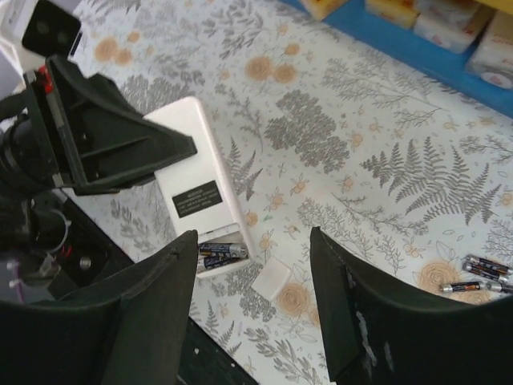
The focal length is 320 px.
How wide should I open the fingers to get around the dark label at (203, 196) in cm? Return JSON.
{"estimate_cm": 1.6}
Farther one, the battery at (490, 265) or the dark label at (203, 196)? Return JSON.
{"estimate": "battery"}
